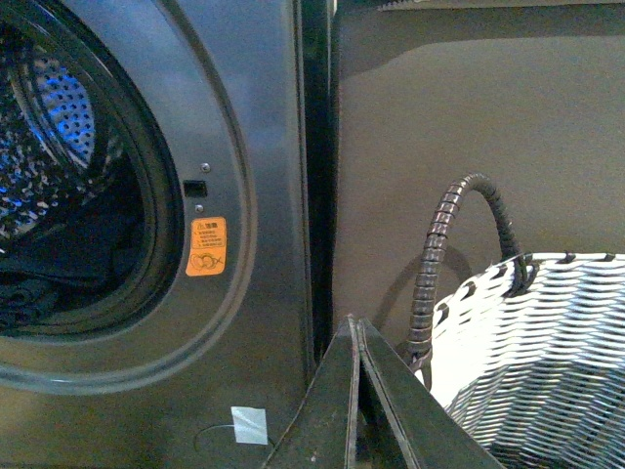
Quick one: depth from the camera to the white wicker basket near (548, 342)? 358 millimetres
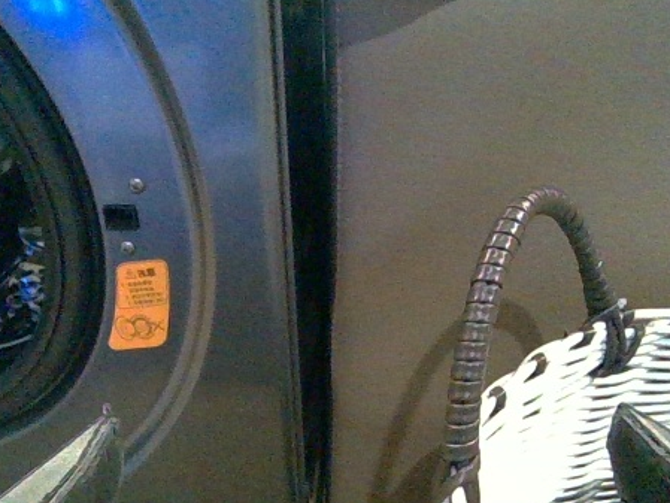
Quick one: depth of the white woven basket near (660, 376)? 332 millimetres
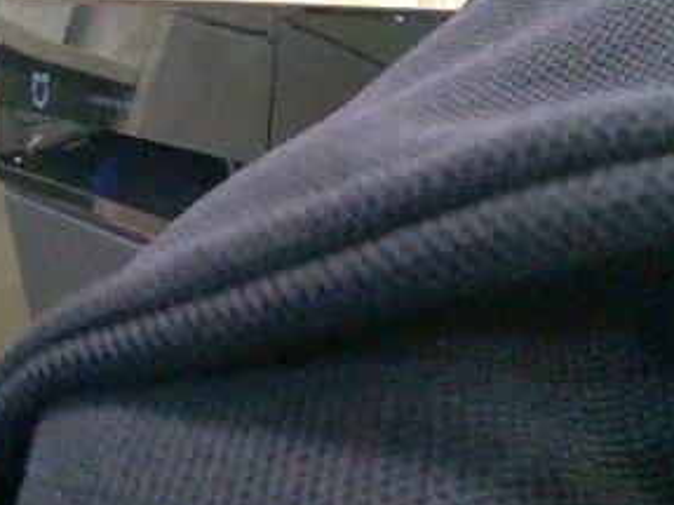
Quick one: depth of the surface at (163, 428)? 63 millimetres
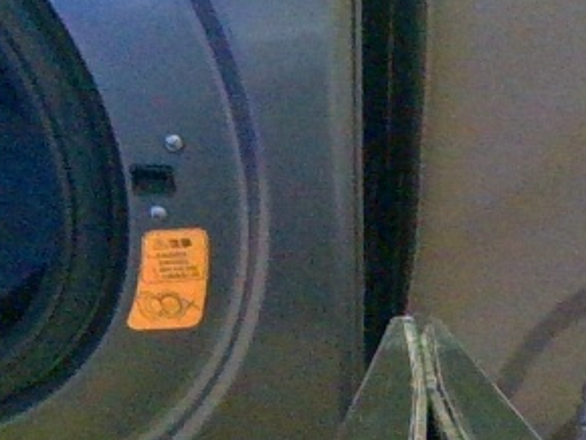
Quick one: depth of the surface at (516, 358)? 427 millimetres
